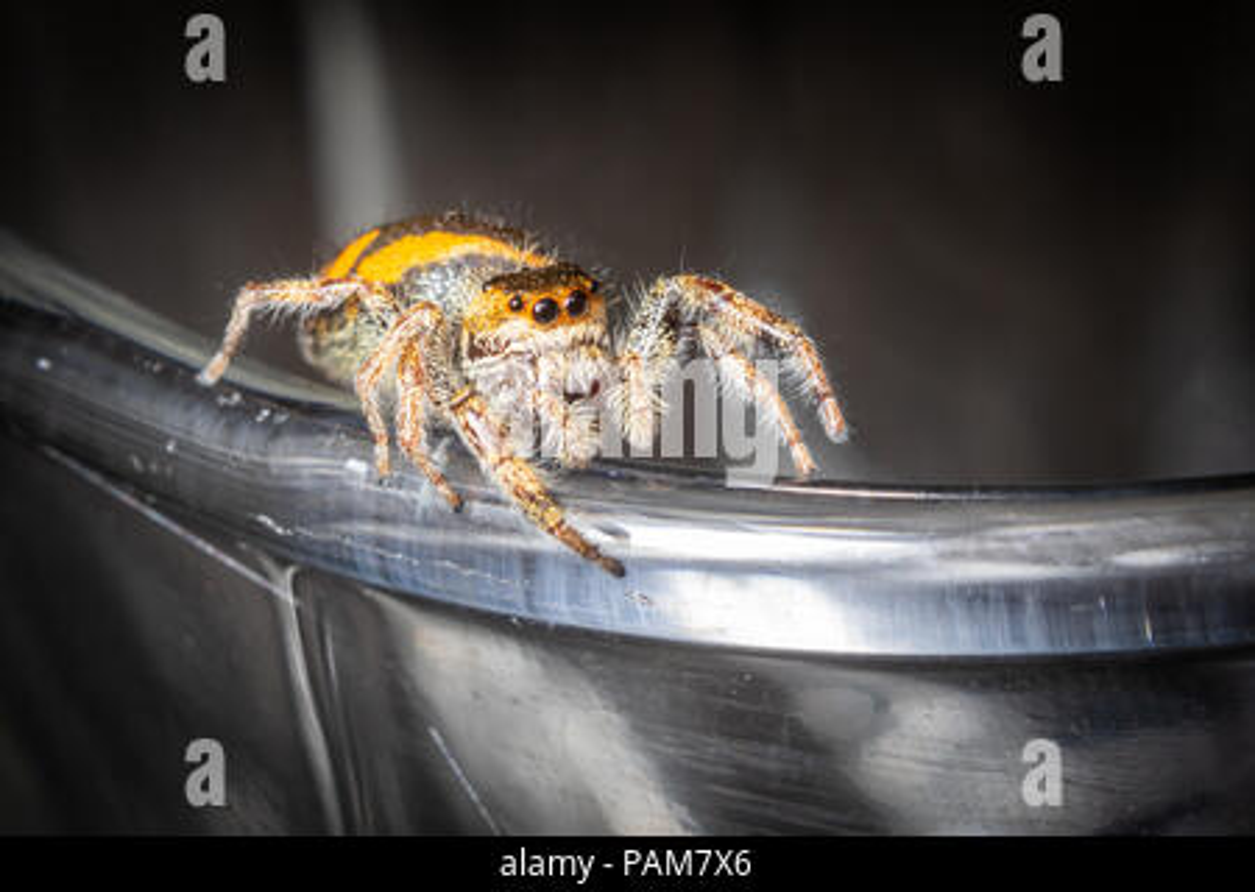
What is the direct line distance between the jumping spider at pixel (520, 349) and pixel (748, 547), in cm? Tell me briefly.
A string stretched from the jumping spider at pixel (520, 349) to pixel (748, 547) would measure 1.7 centimetres.
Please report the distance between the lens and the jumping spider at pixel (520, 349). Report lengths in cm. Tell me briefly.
The distance between the lens and the jumping spider at pixel (520, 349) is 5.5 centimetres.
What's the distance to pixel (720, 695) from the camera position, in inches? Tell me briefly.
From where the picture was taken, pixel (720, 695) is about 1.6 inches away.
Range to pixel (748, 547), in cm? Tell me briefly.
From where the picture was taken, pixel (748, 547) is about 4.0 centimetres away.
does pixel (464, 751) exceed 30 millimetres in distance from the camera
yes
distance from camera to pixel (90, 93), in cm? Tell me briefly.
The z-distance from the camera to pixel (90, 93) is 8.0 centimetres.
